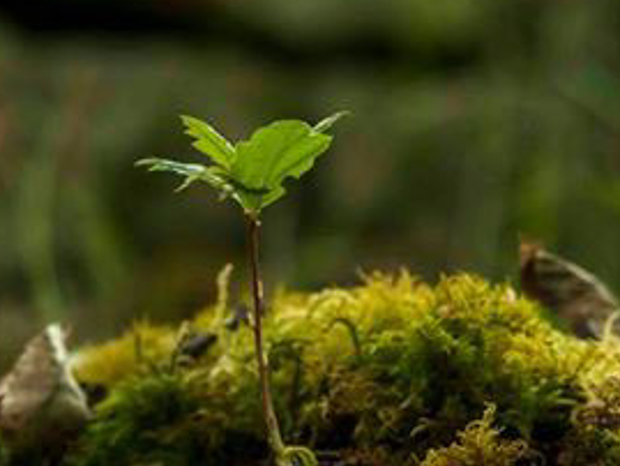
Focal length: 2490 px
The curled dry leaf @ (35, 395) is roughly 0.9 inches across.
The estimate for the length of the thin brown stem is 2.2 inches.
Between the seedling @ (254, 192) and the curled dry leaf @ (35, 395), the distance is 4.1 inches.
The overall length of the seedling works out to 2.8 inches.
